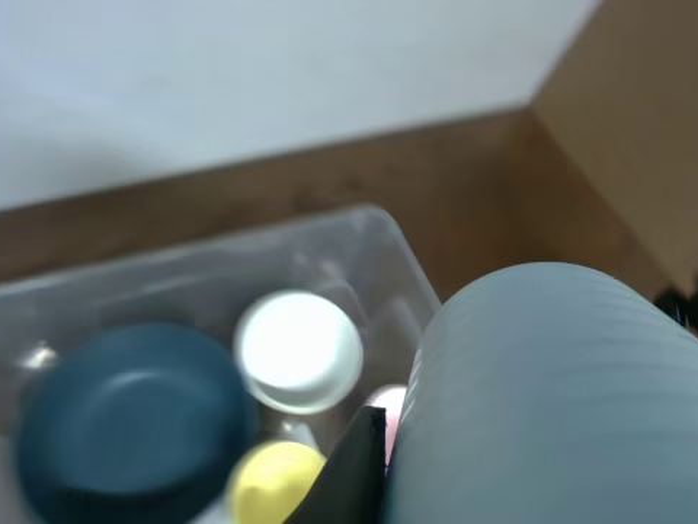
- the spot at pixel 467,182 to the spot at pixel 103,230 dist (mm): 528
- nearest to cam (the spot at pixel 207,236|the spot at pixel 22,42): spot at pixel 22,42
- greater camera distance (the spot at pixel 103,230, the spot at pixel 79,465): spot at pixel 103,230
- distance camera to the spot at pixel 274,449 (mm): 367
